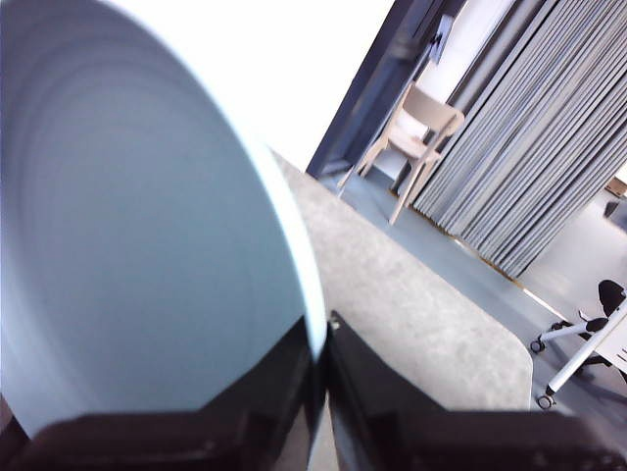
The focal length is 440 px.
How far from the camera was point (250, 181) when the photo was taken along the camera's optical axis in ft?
0.433

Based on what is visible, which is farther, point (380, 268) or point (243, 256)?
point (380, 268)

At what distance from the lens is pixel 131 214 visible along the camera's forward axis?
15.8 cm

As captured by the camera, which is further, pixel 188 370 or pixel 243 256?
pixel 188 370

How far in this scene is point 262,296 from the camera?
141mm

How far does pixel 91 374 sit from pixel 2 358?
44 mm

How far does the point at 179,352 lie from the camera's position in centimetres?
16.6

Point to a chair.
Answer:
(420,128)

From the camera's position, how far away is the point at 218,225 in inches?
5.58

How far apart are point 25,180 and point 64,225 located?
0.077 feet

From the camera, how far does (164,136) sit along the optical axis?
0.142 meters

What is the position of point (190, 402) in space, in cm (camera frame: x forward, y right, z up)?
(16.8, -4.9, -6.3)

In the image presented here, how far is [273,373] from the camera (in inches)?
3.64

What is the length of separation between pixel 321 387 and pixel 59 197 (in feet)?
0.420

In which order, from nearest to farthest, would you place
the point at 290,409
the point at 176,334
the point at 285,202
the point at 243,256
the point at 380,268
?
the point at 290,409, the point at 285,202, the point at 243,256, the point at 176,334, the point at 380,268

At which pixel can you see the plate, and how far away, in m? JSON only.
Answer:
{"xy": [147, 246], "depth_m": 0.159}

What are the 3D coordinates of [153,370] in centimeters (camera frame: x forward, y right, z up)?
(17.5, -6.6, -5.2)

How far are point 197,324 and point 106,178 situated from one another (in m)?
0.061

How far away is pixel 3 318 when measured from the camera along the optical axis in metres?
0.196
